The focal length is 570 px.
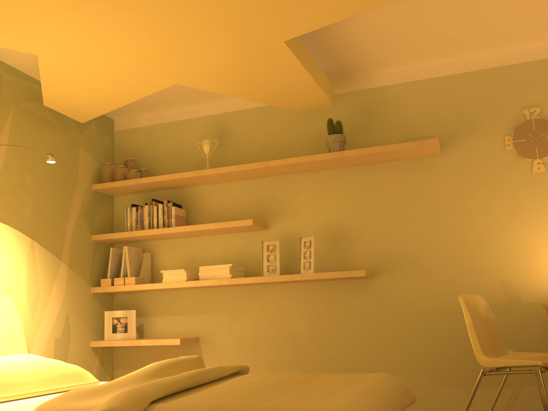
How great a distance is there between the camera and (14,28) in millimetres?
2788

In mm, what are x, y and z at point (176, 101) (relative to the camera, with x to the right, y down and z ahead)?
(-772, -819, 4498)

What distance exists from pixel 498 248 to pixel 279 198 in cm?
154

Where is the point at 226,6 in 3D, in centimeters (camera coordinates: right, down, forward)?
(-22, -94, 269)

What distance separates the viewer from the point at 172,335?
434cm

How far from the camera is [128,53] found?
10.2 feet

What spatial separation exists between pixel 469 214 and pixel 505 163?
0.41 metres

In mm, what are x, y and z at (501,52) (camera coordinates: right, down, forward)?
(1533, -1032, 3909)

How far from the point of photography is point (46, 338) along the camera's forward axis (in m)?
3.78

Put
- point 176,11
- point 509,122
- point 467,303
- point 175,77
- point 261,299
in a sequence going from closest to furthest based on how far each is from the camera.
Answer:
point 176,11 < point 467,303 < point 175,77 < point 509,122 < point 261,299

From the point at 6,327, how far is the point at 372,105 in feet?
9.22

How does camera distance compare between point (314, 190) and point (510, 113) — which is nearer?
point (510, 113)

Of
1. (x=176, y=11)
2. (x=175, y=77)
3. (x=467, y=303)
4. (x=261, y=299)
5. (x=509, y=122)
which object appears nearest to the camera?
(x=176, y=11)

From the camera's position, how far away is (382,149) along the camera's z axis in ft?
12.3

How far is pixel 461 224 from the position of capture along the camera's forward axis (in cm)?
381

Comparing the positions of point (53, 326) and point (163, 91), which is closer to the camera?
point (53, 326)

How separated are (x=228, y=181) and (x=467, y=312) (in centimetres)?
204

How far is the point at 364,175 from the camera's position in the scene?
13.3 feet

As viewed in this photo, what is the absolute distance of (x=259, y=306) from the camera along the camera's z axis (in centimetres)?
416

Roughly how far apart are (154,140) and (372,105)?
1.79 metres

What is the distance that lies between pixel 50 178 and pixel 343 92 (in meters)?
2.19

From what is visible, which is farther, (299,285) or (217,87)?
(299,285)

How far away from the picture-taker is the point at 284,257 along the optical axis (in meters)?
4.16
